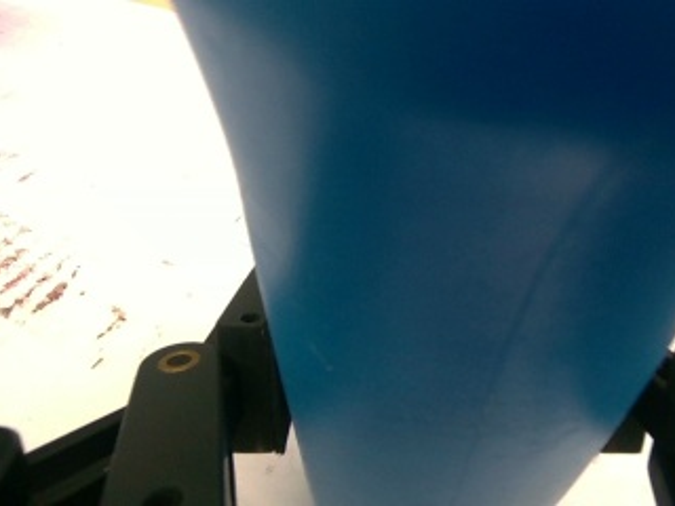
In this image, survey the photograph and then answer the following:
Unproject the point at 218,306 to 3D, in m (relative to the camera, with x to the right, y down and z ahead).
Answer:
(-0.049, 0.023, 0.197)

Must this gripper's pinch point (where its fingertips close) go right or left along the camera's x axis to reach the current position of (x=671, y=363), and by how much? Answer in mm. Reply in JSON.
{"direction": "right", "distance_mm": 34}

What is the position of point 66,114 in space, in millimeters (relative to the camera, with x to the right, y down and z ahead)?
(-172, -88, 306)

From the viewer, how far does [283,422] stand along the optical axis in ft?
0.275

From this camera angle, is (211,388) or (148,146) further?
(148,146)

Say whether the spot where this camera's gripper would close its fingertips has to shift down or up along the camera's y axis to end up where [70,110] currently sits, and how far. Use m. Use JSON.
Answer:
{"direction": "up", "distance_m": 0.098}

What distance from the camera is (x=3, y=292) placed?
0.681ft

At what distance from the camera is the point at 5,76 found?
1.125 feet

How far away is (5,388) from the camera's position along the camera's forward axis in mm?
177

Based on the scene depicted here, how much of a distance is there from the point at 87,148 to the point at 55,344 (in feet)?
0.449

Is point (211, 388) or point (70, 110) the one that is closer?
point (211, 388)

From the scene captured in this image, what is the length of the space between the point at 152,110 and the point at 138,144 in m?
0.038

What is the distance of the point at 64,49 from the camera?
371 mm

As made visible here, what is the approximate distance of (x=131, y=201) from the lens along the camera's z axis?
24.5cm

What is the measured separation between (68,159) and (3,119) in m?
0.071

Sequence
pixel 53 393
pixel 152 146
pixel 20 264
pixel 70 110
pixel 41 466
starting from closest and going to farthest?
pixel 41 466 < pixel 53 393 < pixel 20 264 < pixel 152 146 < pixel 70 110

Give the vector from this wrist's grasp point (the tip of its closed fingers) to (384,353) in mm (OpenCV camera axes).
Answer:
(-12, 6, -55)

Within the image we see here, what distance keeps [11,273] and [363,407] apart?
0.211 meters

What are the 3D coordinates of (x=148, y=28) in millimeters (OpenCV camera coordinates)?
(-157, -189, 396)

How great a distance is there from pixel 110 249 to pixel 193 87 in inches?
6.04

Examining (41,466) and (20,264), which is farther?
(20,264)

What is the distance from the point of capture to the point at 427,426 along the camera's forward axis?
2.55 inches

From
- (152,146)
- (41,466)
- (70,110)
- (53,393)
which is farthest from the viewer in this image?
(70,110)

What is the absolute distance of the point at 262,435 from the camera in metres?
0.082

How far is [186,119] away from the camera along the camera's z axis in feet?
0.977

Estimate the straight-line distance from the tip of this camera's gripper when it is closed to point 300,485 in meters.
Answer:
0.083

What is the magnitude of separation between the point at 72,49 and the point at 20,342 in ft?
0.908
